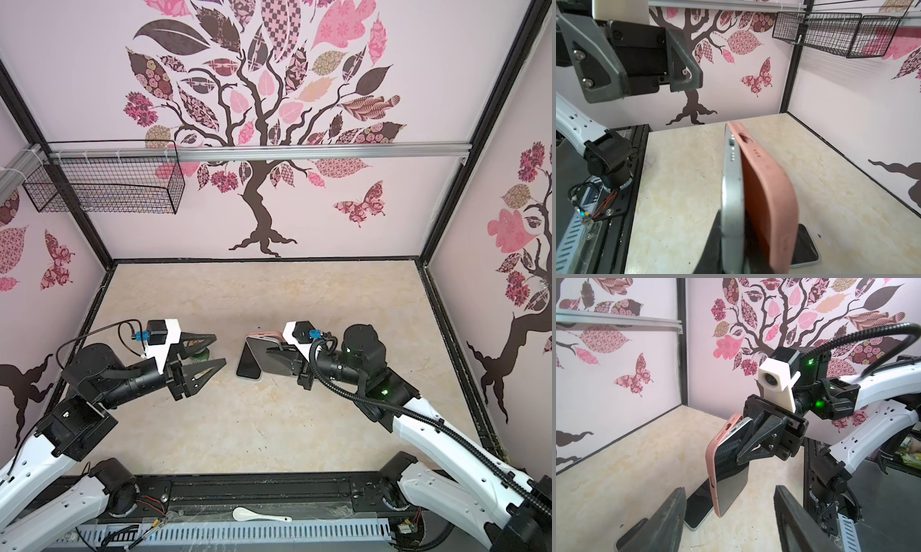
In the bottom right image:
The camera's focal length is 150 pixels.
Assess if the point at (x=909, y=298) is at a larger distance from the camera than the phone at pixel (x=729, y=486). Yes
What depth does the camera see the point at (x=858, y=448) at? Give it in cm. 40.8 centimeters
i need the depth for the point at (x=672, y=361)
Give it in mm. 834 millimeters
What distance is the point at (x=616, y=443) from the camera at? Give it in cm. 58.5 centimeters
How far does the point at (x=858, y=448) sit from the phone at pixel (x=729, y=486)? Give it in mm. 368 millimeters
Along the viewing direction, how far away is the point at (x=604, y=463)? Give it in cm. 49.6 centimeters
